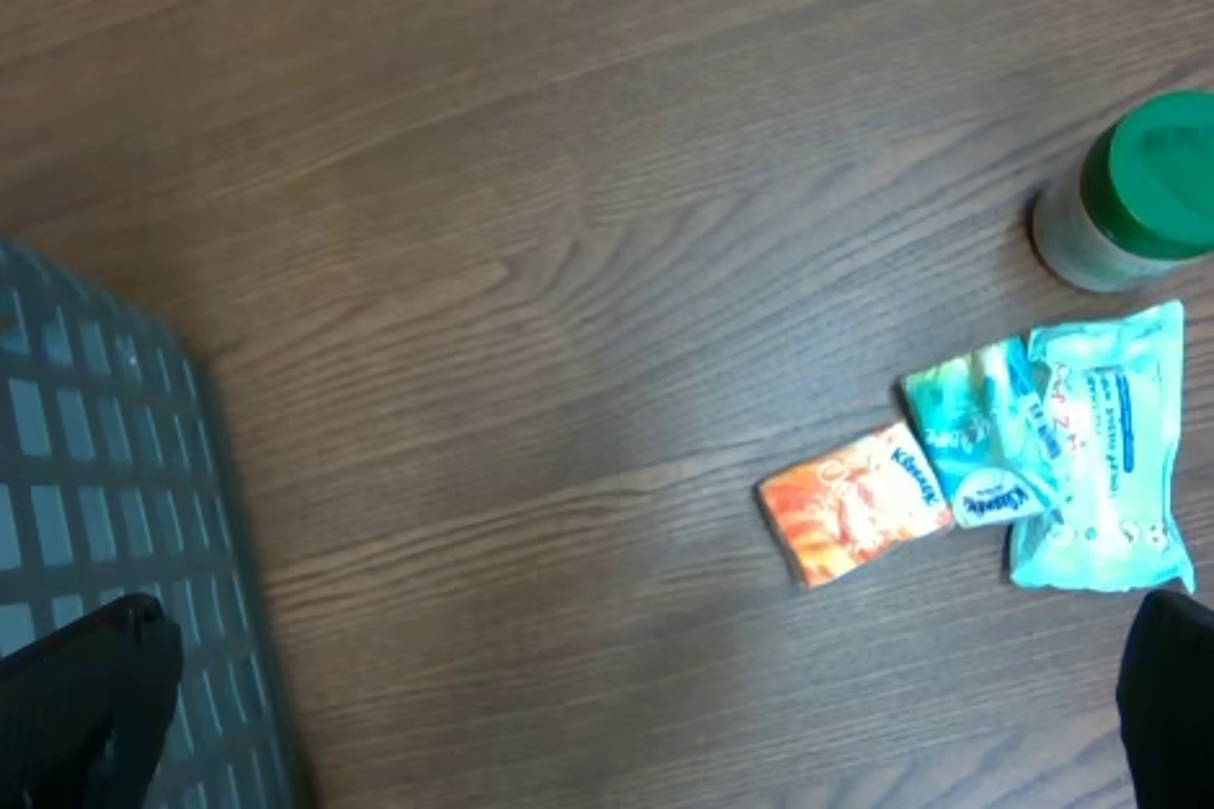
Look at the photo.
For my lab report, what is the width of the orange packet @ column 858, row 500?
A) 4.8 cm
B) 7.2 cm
A) 4.8 cm
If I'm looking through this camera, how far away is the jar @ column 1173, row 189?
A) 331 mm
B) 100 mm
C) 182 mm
A) 331 mm
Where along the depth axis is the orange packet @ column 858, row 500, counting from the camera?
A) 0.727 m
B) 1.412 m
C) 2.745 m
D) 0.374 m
D) 0.374 m
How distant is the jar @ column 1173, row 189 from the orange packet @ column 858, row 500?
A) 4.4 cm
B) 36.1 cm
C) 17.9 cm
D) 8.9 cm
C) 17.9 cm
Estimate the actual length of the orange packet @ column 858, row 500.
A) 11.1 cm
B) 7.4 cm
B) 7.4 cm
